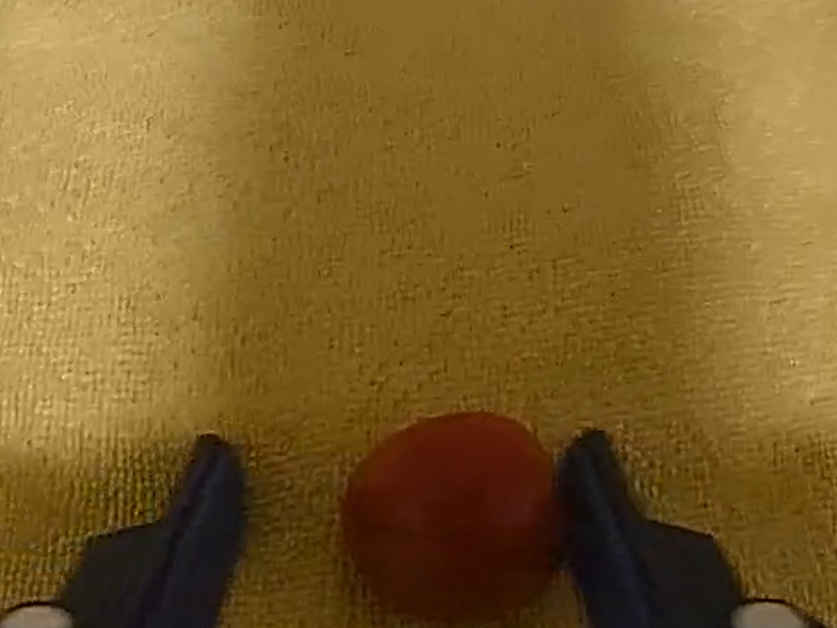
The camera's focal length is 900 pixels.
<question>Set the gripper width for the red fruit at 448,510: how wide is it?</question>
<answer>Approx. 2.6 cm</answer>
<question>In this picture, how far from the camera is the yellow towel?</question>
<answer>Approx. 16.7 cm</answer>
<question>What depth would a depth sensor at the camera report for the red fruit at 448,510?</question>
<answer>Approx. 10.1 cm</answer>
